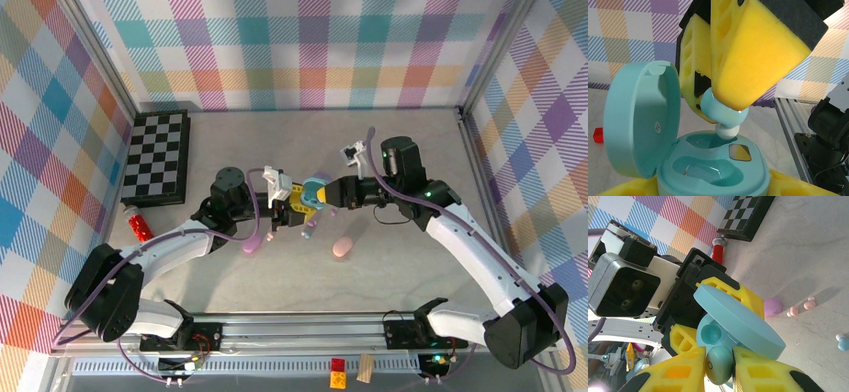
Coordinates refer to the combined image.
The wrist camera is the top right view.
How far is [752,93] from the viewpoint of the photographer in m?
0.07

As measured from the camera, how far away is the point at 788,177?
0.07 m

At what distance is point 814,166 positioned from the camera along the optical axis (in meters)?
0.42

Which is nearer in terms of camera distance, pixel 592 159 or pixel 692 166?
pixel 692 166

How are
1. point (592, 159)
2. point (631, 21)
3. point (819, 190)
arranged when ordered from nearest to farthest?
point (819, 190) → point (592, 159) → point (631, 21)

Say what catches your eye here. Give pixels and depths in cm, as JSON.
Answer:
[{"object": "pale blue charging case", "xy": [715, 180], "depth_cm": 6.6}]

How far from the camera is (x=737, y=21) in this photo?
0.231 feet

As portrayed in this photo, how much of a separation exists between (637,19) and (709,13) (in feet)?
1.98

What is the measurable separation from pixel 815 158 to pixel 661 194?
17.38 inches

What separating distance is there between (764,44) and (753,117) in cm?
54.0

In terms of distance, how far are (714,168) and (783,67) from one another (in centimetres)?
4.6

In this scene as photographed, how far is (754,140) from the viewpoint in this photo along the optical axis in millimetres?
499

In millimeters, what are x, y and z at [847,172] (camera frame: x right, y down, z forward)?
(288, 167, 432)

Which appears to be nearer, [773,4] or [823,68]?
[773,4]

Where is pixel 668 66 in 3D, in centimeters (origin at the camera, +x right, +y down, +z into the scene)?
(-2.0, -1.2, 7.7)

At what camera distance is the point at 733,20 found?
73 millimetres

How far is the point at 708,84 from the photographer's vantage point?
95 millimetres

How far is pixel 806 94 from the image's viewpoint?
2.346 feet
